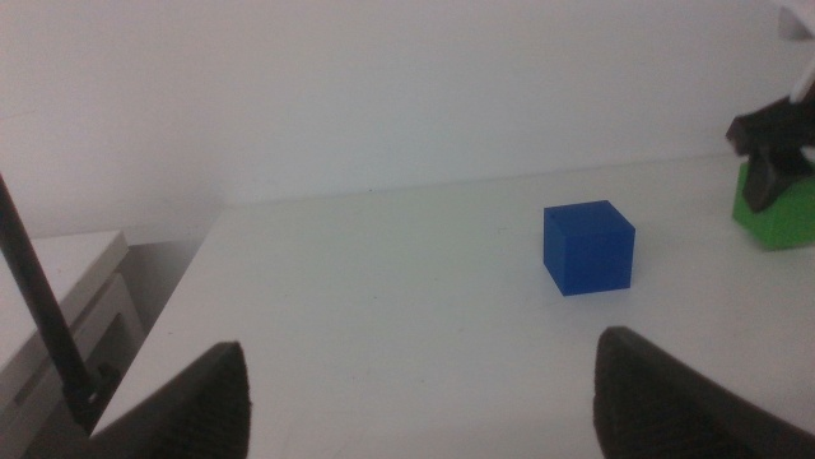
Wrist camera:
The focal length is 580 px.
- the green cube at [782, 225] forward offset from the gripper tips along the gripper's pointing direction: 12 inches.
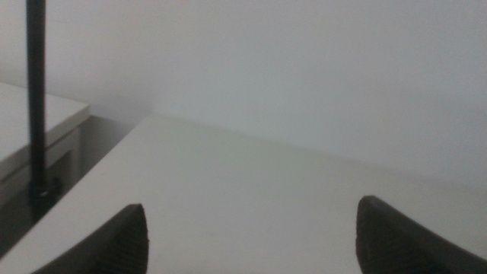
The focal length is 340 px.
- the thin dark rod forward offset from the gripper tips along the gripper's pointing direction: 13 inches.
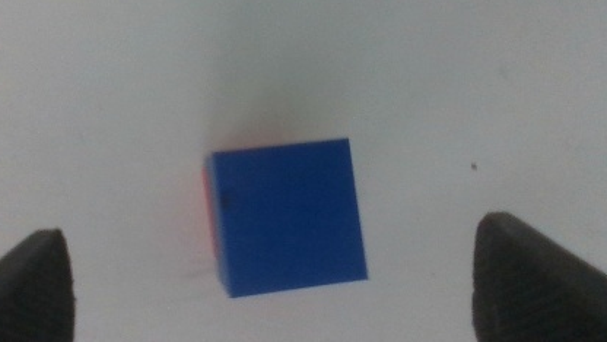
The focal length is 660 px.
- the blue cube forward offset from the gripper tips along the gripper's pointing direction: 5 inches.
